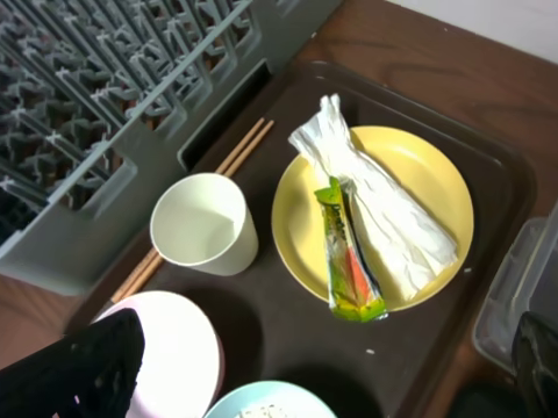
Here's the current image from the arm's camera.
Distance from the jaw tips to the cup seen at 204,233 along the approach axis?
About 23.5 centimeters.
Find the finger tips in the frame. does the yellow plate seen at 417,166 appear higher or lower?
Higher.
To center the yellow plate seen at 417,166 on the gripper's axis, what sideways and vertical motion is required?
Right by 9.3 centimeters, down by 4.9 centimeters.
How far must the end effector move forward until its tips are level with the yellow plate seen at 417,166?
About 29.1 centimeters.
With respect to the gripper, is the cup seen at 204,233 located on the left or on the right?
Left.
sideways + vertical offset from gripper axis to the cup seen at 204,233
Left by 11.2 centimeters, down by 9.6 centimeters.
